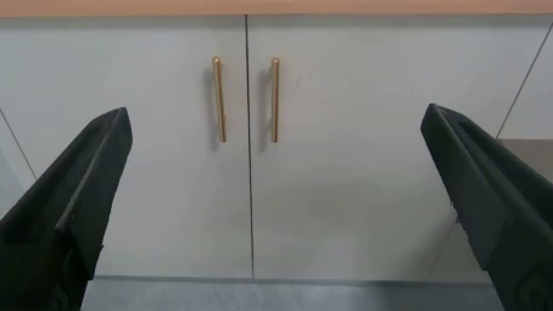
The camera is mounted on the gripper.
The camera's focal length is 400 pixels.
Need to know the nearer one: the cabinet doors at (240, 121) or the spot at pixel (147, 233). The cabinet doors at (240, 121)
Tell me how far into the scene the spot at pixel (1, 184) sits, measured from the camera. Roughly 692 millimeters
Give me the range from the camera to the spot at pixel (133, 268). Roughly 959 millimeters
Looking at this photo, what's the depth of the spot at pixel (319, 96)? Roughly 615 millimeters
